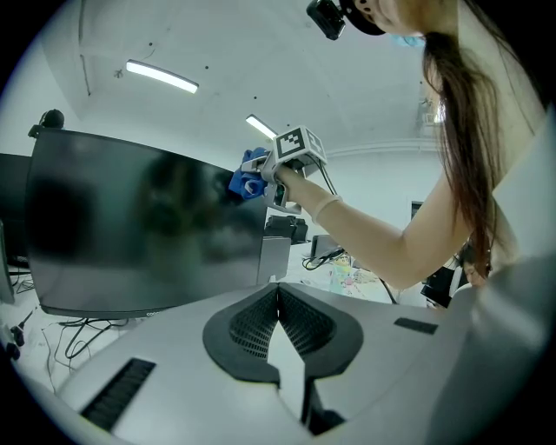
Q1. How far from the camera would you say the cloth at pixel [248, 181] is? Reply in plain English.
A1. The cloth at pixel [248, 181] sits about 0.30 m away.

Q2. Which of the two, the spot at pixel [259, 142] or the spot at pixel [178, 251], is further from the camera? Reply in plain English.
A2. The spot at pixel [259, 142], by depth.

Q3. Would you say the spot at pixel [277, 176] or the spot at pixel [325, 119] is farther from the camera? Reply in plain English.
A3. The farther one is the spot at pixel [325, 119].

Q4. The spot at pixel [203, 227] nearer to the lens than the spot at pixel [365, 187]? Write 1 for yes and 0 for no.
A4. 1

